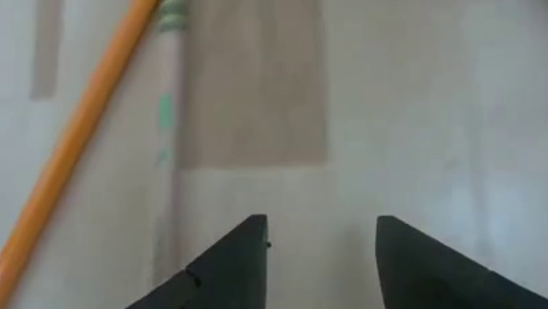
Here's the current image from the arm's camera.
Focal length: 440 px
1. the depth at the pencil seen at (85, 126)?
roughly 14.1cm
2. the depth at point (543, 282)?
roughly 11.9cm
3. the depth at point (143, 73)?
roughly 14.5cm
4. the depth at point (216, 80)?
roughly 14.2cm
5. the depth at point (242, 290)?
roughly 7.0cm
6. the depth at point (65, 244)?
roughly 13.5cm
